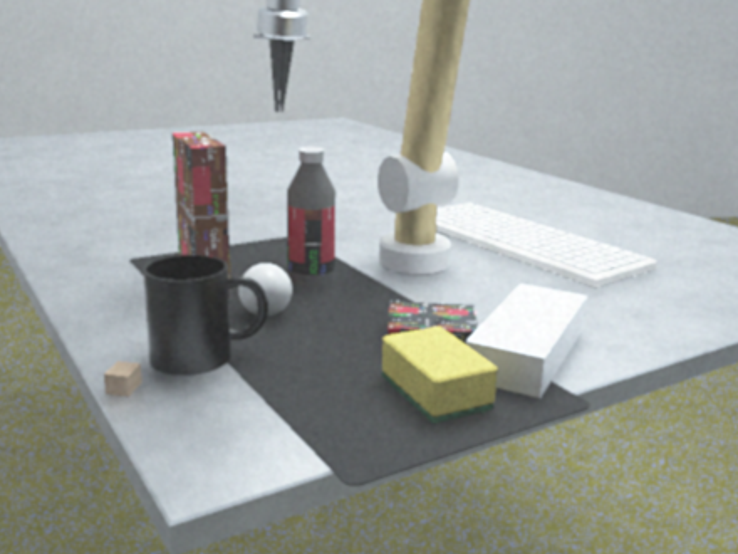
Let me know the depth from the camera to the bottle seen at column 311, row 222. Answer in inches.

36.3

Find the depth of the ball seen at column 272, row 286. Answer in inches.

32.7

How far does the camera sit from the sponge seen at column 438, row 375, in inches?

25.4

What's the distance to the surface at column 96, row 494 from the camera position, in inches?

82.7

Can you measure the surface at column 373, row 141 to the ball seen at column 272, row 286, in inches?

45.3

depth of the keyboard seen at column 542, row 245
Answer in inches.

42.7

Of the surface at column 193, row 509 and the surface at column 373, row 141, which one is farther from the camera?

surface at column 373, row 141

